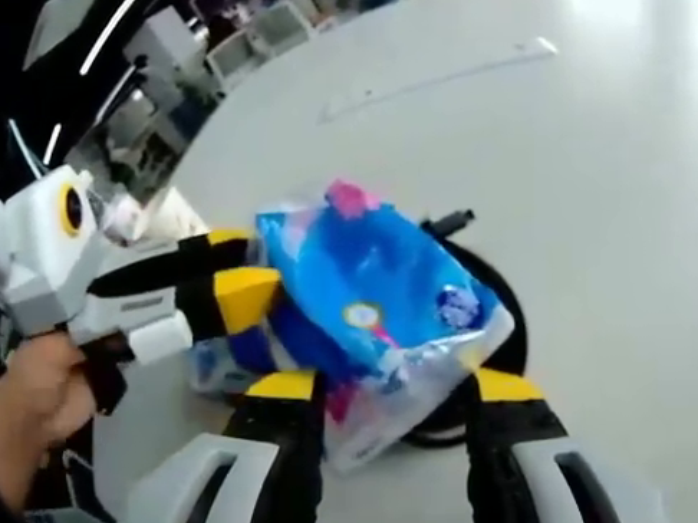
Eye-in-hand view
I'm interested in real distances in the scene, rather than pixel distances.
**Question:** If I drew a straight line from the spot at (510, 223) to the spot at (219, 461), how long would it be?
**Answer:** ~18.4 centimetres

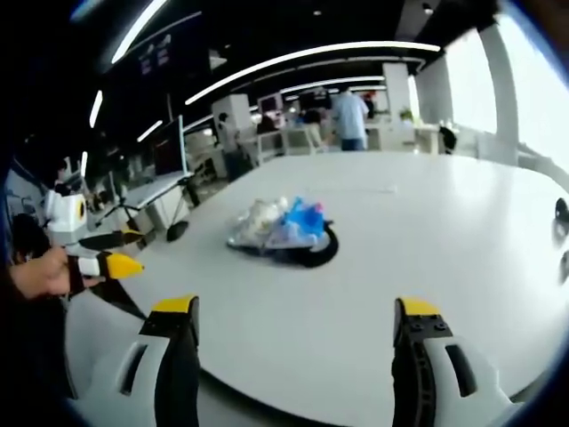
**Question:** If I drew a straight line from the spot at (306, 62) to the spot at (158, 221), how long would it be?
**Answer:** ~517.6 centimetres

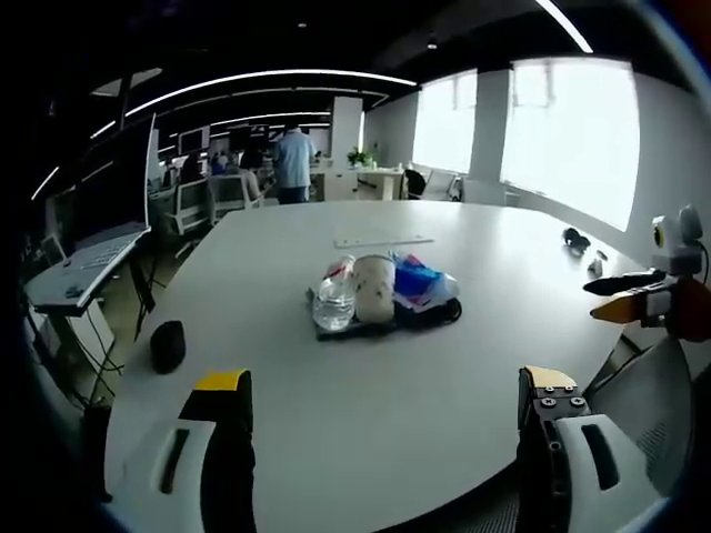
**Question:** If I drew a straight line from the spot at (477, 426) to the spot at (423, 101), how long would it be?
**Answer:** ~498.5 centimetres

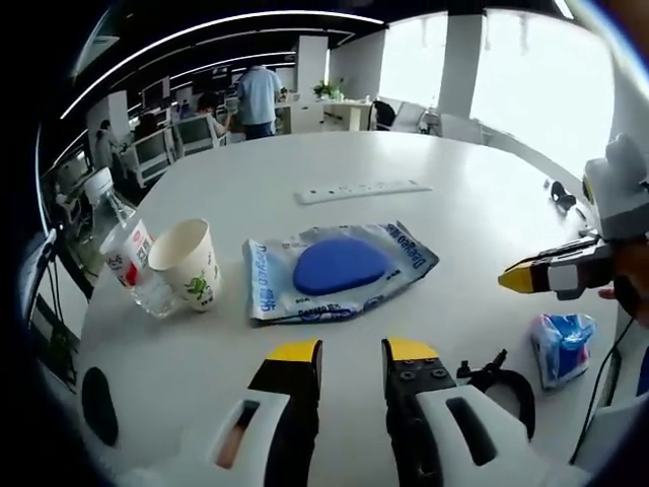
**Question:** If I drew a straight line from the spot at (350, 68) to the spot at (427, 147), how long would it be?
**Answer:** ~542.9 centimetres

